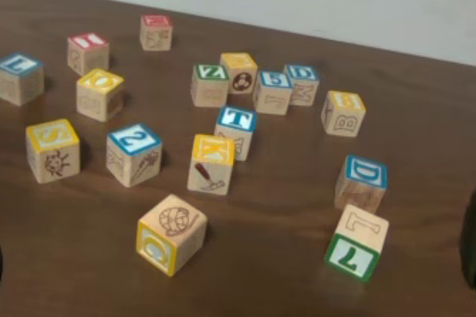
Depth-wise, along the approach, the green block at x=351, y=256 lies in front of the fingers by 15.2cm.
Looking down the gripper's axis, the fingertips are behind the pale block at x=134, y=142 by 21.2cm.
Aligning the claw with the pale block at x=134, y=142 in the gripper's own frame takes 6.9cm to the left and 9.8cm down.
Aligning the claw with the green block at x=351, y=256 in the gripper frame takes 7.7cm to the right and 14.6cm down.
